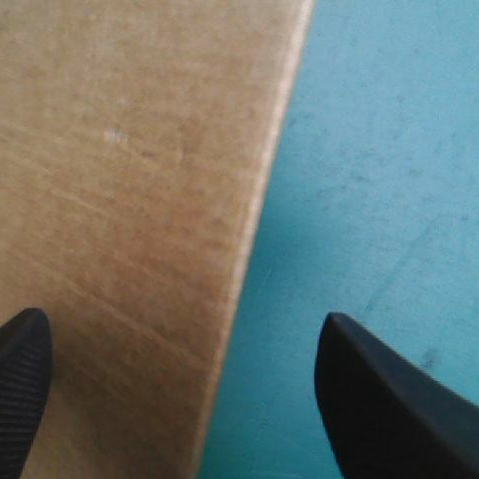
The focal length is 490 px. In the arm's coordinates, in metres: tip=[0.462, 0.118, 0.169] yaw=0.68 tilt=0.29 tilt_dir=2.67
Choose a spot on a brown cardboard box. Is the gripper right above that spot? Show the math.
Brown cardboard box: pixel (67, 155)
Spot straight below the gripper: (183, 346)
Gap right in the image ≈ -0.032 m
Gap up in the image ≈ 0.046 m
Image right, in the arm's axes = (cos(yaw), sin(yaw)) = (cos(0.68), sin(0.68)) = (0.778, 0.629)
Image up, in the arm's axes = (-sin(yaw), cos(yaw)) = (-0.629, 0.778)
Move = gap right * image right + gap up * image up = -0.032 * (0.778, 0.629) + 0.046 * (-0.629, 0.778) = (-0.054, 0.016) m
Target = tip + move = (0.462, 0.118) + (-0.054, 0.016) = (0.408, 0.134) m
Distance to move = sqrt((-0.054)^2 + 0.016^2) = 0.056 m
Lined up (within 0.02 m)? 0.056 >= 0.02, so no
